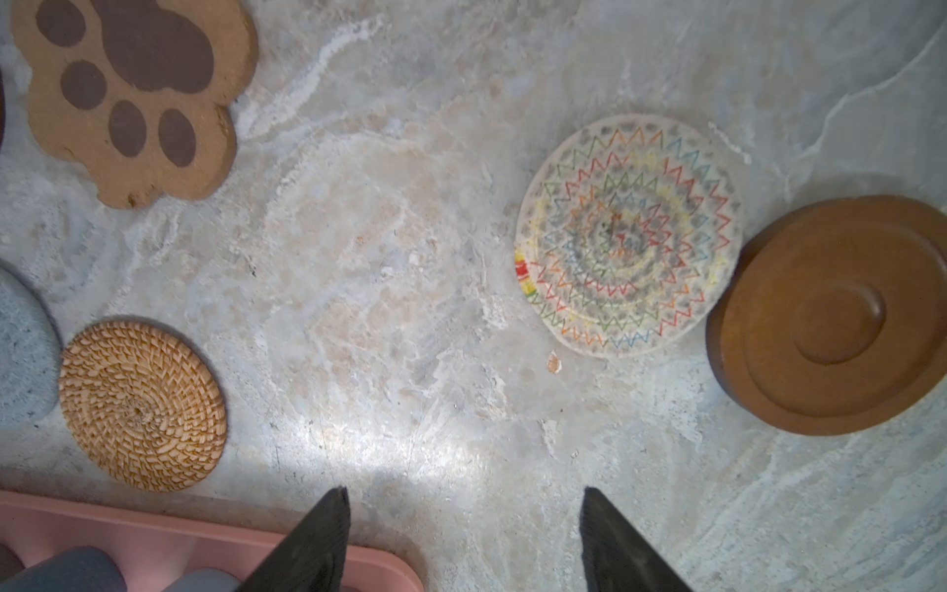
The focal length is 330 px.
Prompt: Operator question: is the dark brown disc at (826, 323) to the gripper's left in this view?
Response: no

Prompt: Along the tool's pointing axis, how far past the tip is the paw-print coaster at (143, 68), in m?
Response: 0.135 m from the fingertips.

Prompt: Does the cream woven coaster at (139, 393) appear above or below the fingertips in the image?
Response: The cream woven coaster at (139, 393) appears above the fingertips in the image.

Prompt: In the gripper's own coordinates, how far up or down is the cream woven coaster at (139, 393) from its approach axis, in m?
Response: It's 0.041 m down.

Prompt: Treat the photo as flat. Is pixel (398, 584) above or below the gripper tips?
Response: Pixel (398, 584) appears below the gripper tips in the photo.

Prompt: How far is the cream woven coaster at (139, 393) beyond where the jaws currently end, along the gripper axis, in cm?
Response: Still 10.2 cm.

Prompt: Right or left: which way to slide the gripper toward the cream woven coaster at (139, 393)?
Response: Hmm, left.

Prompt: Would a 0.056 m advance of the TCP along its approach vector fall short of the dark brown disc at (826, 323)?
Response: yes

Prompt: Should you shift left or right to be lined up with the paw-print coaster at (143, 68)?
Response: Left, as far as I can tell.

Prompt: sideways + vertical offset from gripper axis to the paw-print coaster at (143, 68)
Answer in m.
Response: The gripper should go 0.149 m left and 0.117 m up.

